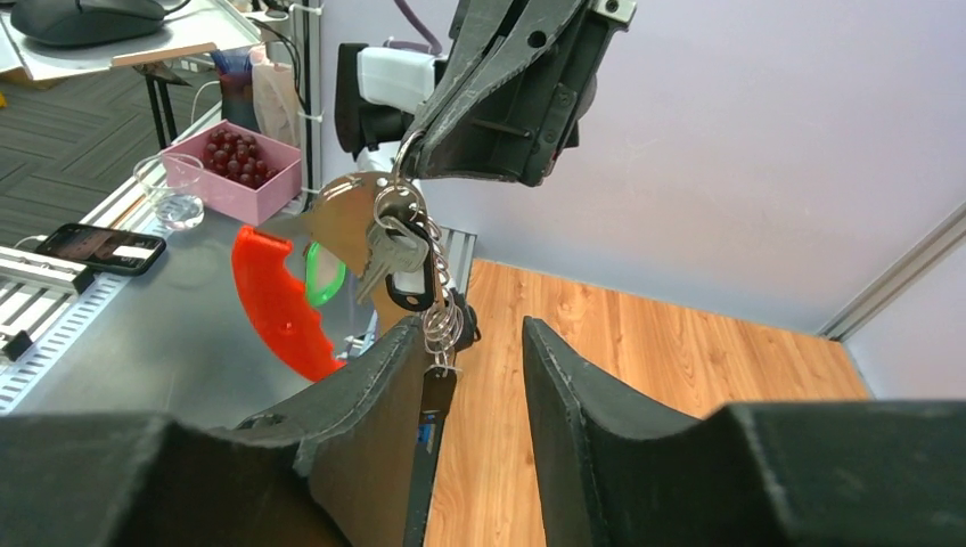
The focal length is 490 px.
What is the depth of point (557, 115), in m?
0.233
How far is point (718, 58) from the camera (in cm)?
64.7
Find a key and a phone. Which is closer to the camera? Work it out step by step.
Key: pixel (396, 247), depth ~ 18.6 cm
Phone: pixel (119, 251), depth ~ 69.0 cm
Depths: 18.6 < 69.0
Answer: key
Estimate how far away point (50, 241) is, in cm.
68.5
